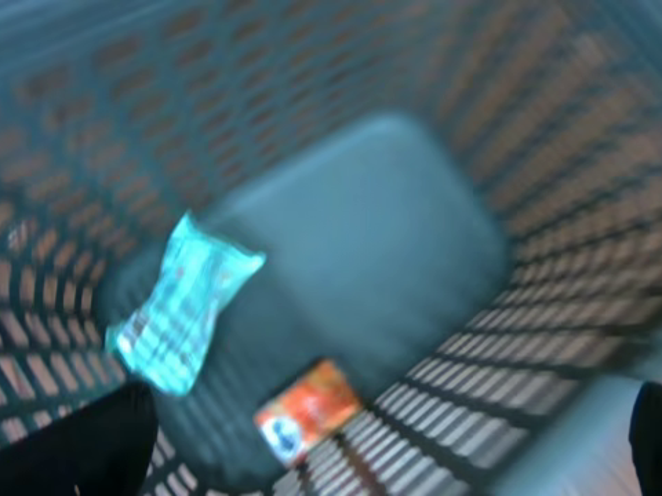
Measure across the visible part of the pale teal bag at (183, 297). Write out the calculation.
Physical size ≈ 12.5 cm
Endpoints: (140, 373), (218, 238)
Size in pixels = √((218 − 140)² + (373 − 238)²) = 156 px
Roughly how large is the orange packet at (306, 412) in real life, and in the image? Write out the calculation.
Physical size ≈ 8.1 cm
Endpoints: (269, 444), (346, 380)
Size in pixels = √((346 − 269)² + (444 − 380)²) = 100 px
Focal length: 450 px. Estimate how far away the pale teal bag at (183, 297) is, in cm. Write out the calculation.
Depth = focal length × physical size ÷ size in pixels = 450 × 12.5 ÷ 156 = 36.1 cm
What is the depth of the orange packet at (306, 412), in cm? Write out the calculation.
Depth = focal length × physical size ÷ size in pixels = 450 × 8.1 ÷ 100 = 36.5 cm
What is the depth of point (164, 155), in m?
0.31
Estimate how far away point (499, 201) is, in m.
0.45
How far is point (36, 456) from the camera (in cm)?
6.5
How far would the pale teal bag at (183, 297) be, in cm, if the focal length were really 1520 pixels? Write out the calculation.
Depth = focal length × physical size ÷ size in pixels = 1520 × 12.5 ÷ 156 = 121.8 cm
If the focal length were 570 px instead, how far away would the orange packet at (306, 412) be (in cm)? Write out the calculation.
Depth = focal length × physical size ÷ size in pixels = 570 × 8.1 ÷ 100 = 46.2 cm
